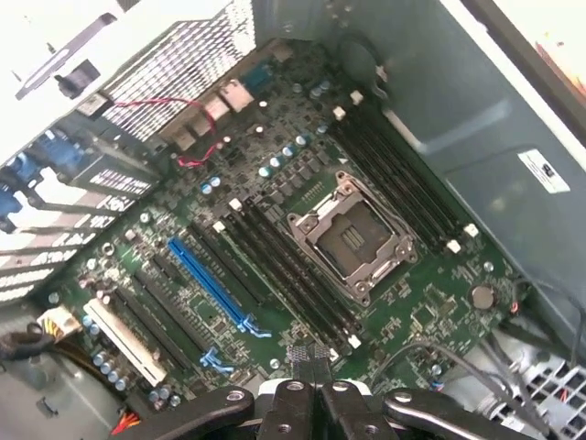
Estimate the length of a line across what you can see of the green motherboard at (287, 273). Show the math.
Real size ≈ 29.3 cm
Edges: (167, 383), (416, 156)
Size in pixels = √((416 - 167)² + (383 - 156)²) = 337 px
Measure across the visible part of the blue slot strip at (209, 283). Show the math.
Real size ≈ 10.8 cm
Edges: (169, 242), (260, 336)
Size in pixels = √((260 - 169)² + (336 - 242)²) = 131 px
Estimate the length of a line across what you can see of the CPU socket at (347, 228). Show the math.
Real size ≈ 8.3 cm
Edges: (321, 201), (388, 272)
Size in pixels = √((388 - 321)² + (272 - 201)²) = 98 px
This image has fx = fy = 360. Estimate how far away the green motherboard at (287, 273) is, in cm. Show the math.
Depth = focal length · real size / size in pixels = 360 · 29.3 / 337 = 31.3 cm
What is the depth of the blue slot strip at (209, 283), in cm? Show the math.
Depth = focal length · real size / size in pixels = 360 · 10.8 / 131 = 29.7 cm
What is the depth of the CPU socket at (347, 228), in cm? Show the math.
Depth = focal length · real size / size in pixels = 360 · 8.3 / 98 = 30.5 cm
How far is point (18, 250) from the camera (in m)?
0.22
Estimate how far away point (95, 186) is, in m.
0.22
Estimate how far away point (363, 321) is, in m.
0.31
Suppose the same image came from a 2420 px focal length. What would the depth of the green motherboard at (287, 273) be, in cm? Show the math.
Depth = focal length · real size / size in pixels = 2420 · 29.3 / 337 = 210.4 cm
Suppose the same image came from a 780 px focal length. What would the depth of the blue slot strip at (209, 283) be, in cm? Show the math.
Depth = focal length · real size / size in pixels = 780 · 10.8 / 131 = 64.3 cm
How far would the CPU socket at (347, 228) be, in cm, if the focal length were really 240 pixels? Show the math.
Depth = focal length · real size / size in pixels = 240 · 8.3 / 98 = 20.3 cm
